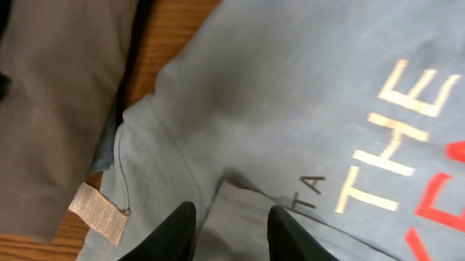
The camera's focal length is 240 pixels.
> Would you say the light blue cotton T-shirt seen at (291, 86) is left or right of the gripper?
right
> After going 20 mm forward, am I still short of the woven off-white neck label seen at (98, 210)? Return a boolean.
true
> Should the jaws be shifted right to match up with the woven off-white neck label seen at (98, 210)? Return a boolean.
false
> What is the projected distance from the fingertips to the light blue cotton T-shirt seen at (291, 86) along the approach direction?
~0.06 m
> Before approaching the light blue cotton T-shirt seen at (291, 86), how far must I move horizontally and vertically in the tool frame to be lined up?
right by 0.03 m and up by 0.04 m
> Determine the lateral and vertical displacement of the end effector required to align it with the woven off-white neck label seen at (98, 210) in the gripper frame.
left by 0.09 m and down by 0.05 m
